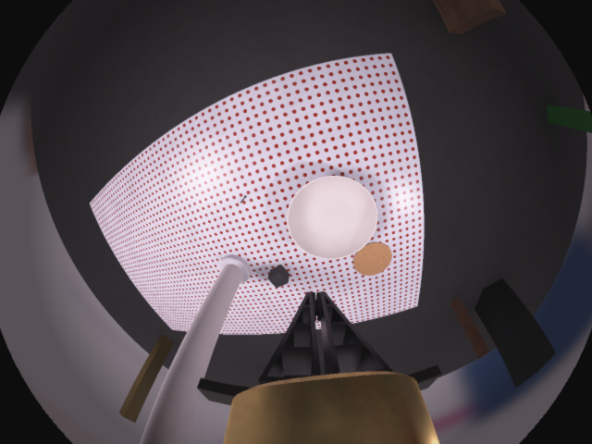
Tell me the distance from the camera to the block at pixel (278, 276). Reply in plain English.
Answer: Seen from the camera, the block at pixel (278, 276) lies at a depth of 0.46 m.
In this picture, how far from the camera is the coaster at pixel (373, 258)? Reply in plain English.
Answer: The coaster at pixel (373, 258) lies at roughly 0.46 m from the camera.
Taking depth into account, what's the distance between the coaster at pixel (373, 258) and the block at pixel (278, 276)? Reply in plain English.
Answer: The 3D distance between the coaster at pixel (373, 258) and the block at pixel (278, 276) comes to 0.24 m.
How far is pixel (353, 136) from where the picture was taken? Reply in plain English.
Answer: The range from the camera to pixel (353, 136) is 0.35 m.
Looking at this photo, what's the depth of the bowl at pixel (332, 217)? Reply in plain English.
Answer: In this image, the depth of the bowl at pixel (332, 217) is roughly 0.42 m.
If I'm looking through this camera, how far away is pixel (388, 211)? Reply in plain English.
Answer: From the viewpoint of this photo, pixel (388, 211) is 0.41 m away.
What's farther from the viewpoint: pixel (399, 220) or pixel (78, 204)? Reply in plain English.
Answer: Out of pixel (399, 220) and pixel (78, 204), the one further from the camera is pixel (78, 204).
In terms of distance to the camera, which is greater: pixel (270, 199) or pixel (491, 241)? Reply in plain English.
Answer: Of the pair pixel (270, 199) and pixel (491, 241), the one farther out is pixel (491, 241).
